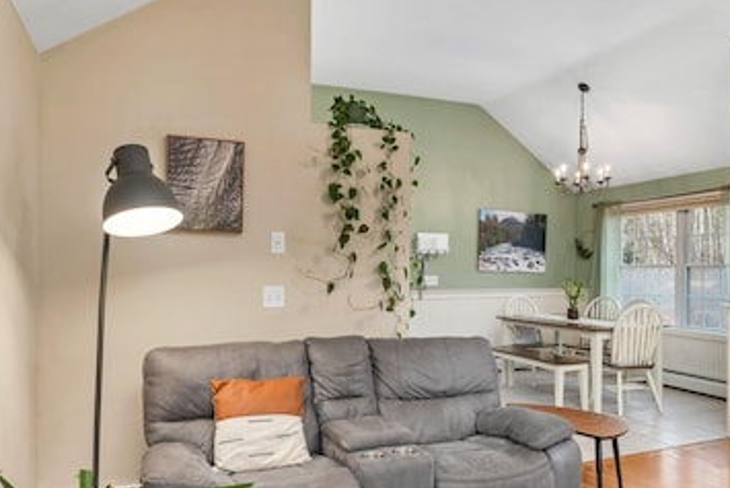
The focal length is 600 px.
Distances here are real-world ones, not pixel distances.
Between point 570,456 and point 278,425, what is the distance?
1.30 meters

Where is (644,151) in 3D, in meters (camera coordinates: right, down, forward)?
(2.96, -0.96, 6.39)

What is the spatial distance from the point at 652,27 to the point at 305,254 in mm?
3463

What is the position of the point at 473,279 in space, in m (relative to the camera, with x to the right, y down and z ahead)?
(1.31, 0.44, 7.15)

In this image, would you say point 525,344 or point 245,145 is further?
point 525,344

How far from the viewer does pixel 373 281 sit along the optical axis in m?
3.48

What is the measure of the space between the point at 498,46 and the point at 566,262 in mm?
3291

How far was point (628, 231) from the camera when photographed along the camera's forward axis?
7222 mm

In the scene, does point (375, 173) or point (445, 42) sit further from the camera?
point (445, 42)

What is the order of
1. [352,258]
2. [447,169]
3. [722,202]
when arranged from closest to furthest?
[352,258], [722,202], [447,169]

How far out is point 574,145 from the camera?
6.99m

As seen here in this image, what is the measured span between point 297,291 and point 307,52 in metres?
1.32

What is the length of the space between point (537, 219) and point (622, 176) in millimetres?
1088

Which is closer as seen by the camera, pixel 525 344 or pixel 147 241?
pixel 147 241

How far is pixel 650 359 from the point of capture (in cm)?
518

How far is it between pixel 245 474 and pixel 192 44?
85.7 inches

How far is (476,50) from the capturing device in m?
5.58

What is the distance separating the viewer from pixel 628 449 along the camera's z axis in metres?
4.00

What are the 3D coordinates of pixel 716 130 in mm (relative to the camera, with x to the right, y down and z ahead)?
(3242, -1021, 5567)

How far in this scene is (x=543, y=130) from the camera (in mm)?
7040

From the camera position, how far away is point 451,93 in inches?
272

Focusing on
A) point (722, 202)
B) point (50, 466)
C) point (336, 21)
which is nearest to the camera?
point (50, 466)

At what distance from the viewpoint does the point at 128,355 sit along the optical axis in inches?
118
